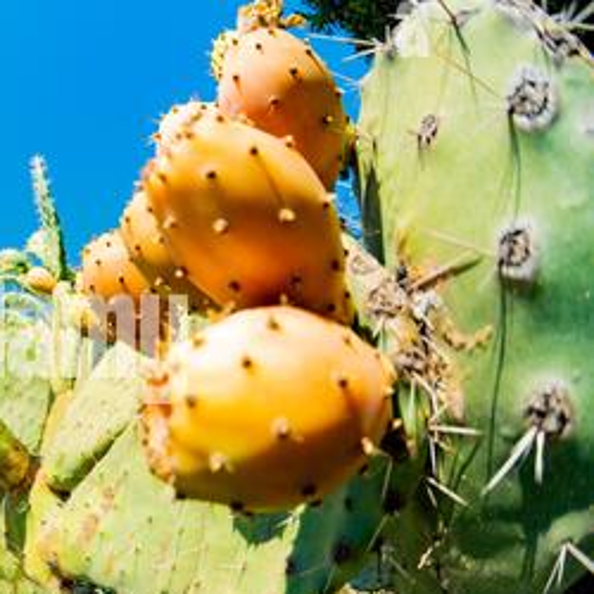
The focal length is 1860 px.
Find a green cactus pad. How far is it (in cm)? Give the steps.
Position in the image: (203, 545)
Edges: (36, 526), (364, 561)
Apparent size = √((364 - 36)² + (561 - 526)²) = 330 px
True size ≈ 21.5 cm
Depth = focal length × true size / apparent size = 1860 × 21.5 / 330 = 121.2 cm
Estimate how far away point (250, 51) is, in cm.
104.8
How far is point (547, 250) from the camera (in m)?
0.98
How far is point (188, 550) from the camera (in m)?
1.22
